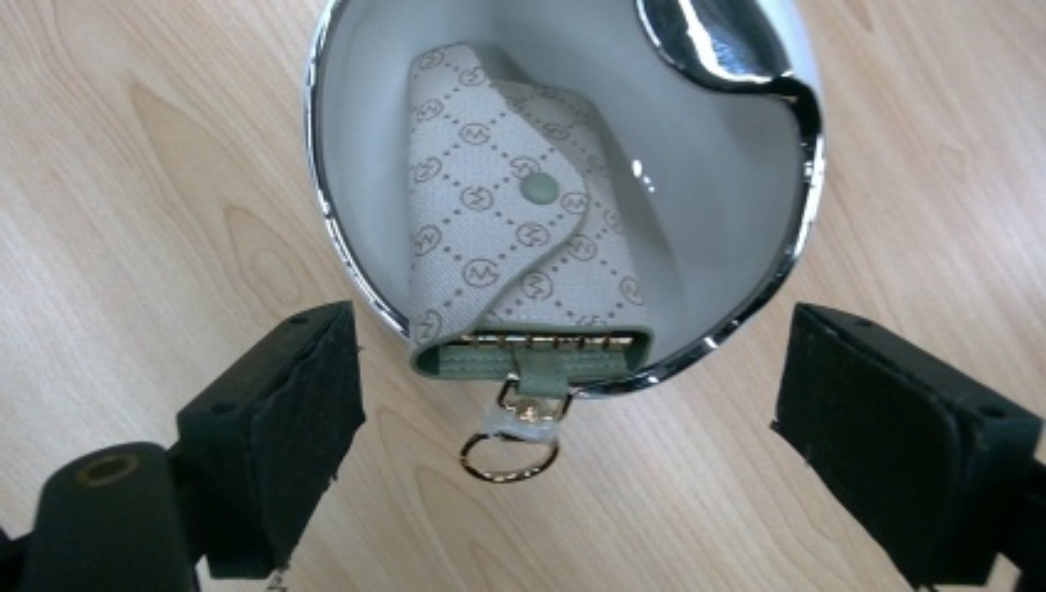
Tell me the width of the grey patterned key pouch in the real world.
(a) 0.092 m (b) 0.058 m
b
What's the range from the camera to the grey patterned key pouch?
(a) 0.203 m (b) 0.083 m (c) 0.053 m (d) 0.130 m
d
